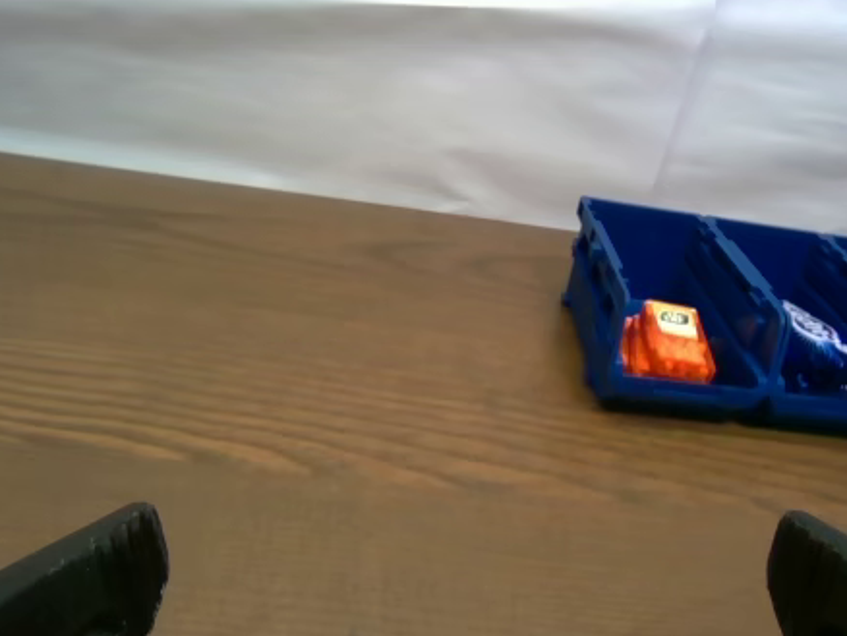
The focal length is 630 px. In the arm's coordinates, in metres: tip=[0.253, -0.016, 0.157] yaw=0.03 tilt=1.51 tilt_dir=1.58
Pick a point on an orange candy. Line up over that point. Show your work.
Orange candy: pixel (664, 346)
Spot straight below the gripper: below the image
Offset right in the image ≈ 0.134 m
Offset up in the image ≈ 0.264 m
Image right, in the arm's axes = (cos(yaw), sin(yaw)) = (cos(0.03), sin(0.03)) = (1.000, 0.030)
Image up, in the arm's axes = (-sin(yaw), cos(yaw)) = (-0.030, 1.000)
Move = offset right × image right + offset up × image up = 0.134 × (1.000, 0.030) + 0.264 × (-0.030, 1.000) = (0.126, 0.268) m
Target = tip + move = (0.253, -0.016) + (0.126, 0.268) = (0.379, 0.252) m
Length of the move = √(0.126² + 0.268²) = 0.296 m
Lined up before the move (within 0.02 m)? 0.296 ≥ 0.02, so no
